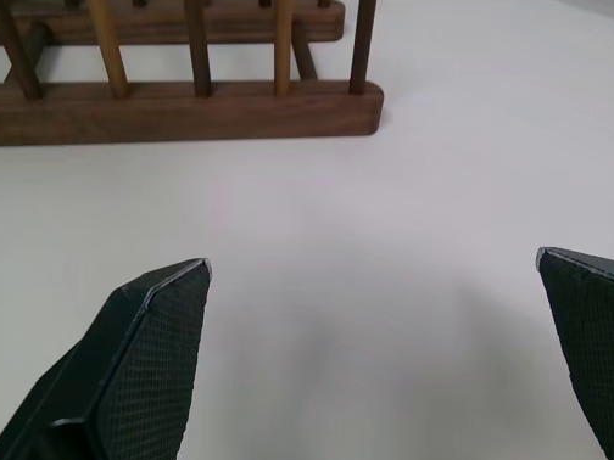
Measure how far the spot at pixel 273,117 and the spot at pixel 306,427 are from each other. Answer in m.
0.149 m
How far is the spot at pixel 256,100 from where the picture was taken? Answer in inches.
9.0 in
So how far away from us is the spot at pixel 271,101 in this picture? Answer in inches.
9.0 in
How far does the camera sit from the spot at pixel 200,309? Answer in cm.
9.6 cm
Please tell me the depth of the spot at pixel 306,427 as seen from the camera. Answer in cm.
12.9 cm
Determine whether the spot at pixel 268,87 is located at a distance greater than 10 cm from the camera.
yes
